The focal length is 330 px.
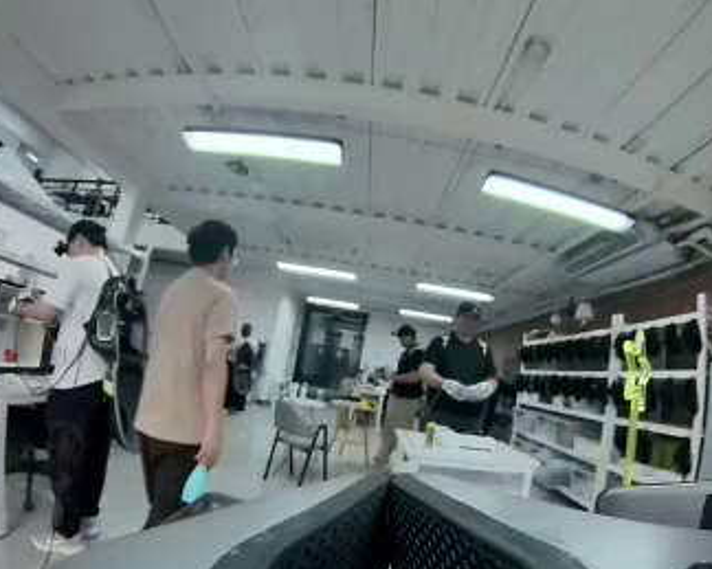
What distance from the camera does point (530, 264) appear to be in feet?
13.16

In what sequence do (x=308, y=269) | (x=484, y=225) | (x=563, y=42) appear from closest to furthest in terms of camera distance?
1. (x=563, y=42)
2. (x=484, y=225)
3. (x=308, y=269)

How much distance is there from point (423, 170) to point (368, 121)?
703mm

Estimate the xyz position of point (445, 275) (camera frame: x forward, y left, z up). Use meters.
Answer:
(5.318, -1.455, 0.155)

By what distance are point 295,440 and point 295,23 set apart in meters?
2.92

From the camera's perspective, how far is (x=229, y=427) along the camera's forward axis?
12.878 ft

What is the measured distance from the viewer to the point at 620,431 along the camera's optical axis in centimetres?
225.3

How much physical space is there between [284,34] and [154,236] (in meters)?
5.01

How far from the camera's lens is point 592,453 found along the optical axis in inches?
97.95

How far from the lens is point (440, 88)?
6.114 feet

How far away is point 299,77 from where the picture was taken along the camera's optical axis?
6.435 ft

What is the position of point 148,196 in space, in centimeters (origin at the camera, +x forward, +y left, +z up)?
(369.9, 252.7, 109.9)

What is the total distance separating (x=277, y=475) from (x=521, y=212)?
135.84 inches

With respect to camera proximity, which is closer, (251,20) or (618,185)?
(251,20)

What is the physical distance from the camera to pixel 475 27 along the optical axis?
140.2 cm

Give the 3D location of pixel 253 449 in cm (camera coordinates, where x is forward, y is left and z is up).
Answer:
(328.1, 112.9, -177.0)

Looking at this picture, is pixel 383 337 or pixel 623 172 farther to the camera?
pixel 383 337

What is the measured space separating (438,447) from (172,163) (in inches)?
143.86

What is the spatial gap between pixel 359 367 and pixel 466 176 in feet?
11.95

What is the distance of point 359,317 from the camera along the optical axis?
18.205 feet

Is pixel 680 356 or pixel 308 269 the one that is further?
pixel 308 269

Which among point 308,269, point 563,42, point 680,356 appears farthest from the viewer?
point 308,269

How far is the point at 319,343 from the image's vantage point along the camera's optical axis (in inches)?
216.16
